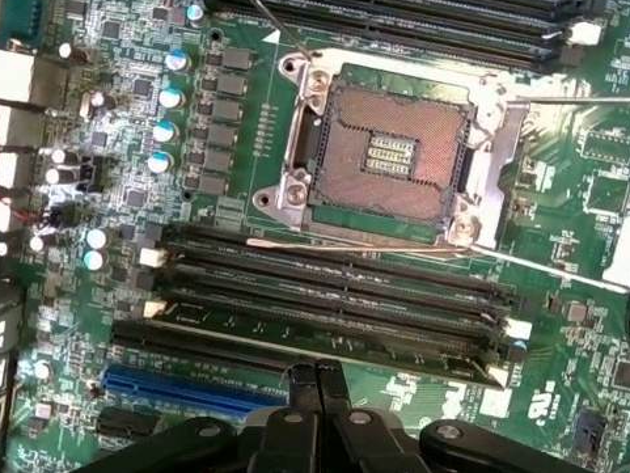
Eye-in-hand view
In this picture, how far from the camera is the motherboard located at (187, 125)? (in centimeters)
20.9 cm
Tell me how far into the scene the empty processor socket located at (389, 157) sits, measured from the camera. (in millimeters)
213 mm
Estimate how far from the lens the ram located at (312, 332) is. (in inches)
8.3 in
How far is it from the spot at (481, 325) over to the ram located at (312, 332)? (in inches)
2.8 in
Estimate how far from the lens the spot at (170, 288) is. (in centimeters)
21.0 cm
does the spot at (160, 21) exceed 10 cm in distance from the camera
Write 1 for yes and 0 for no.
1
